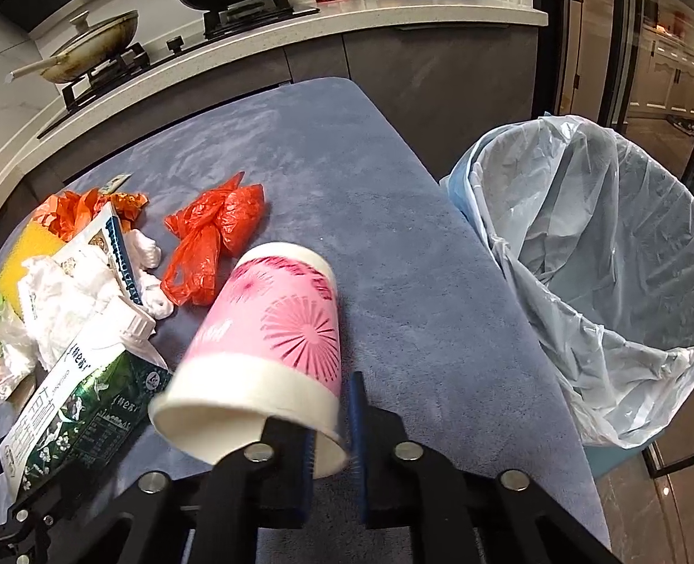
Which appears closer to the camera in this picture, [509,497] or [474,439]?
[509,497]

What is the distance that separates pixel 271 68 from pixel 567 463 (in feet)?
2.405

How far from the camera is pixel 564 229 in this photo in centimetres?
32.9

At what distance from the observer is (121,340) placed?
0.447 feet

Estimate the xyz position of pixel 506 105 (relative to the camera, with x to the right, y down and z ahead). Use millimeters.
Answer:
(421, -468, 757)

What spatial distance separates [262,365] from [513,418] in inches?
4.30

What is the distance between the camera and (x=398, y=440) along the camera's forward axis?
0.081m

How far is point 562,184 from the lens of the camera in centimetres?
28.9

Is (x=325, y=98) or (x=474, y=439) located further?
(x=325, y=98)

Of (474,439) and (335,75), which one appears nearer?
(474,439)

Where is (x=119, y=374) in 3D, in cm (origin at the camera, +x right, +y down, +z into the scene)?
(-10.7, 4.2, 13.3)

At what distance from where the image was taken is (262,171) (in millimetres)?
280

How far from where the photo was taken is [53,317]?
163 mm

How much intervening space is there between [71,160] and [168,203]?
57.8 centimetres

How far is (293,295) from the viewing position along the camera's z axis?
0.126 metres

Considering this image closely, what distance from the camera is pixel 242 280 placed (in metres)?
0.133

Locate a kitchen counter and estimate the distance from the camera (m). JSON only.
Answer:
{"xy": [388, 21], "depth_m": 0.544}

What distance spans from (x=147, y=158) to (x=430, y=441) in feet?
1.445

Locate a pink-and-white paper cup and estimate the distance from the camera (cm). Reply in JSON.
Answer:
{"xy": [271, 339], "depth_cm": 10.7}

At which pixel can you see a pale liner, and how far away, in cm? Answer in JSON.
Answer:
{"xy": [583, 372], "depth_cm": 14.9}

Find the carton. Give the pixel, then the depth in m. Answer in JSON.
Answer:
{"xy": [76, 394], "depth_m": 0.120}
